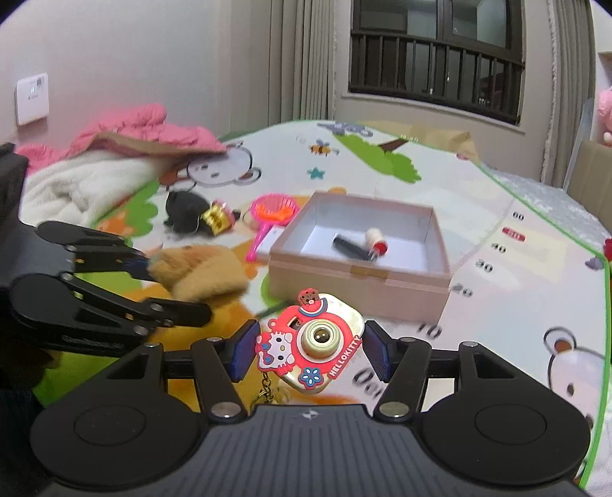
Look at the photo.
Query: What's the range from the camera to the point at (x=466, y=376) (centimetres)? A rough figure will do. Format: JSON
Result: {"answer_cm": 7}
Query: Find the depth of the point at (x=199, y=49). (Unit: centimetres) A rough figure will do. Format: JSON
Result: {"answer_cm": 111}
Query: Range to the point at (x=404, y=459) (centimetres)? A rough figure will do. Format: JSON
Result: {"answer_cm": 4}
Query: Okay, how far behind the point at (x=79, y=168) does the point at (x=391, y=131) sit (centimetres)? A rough figure will do. Format: JSON
Result: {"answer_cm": 44}
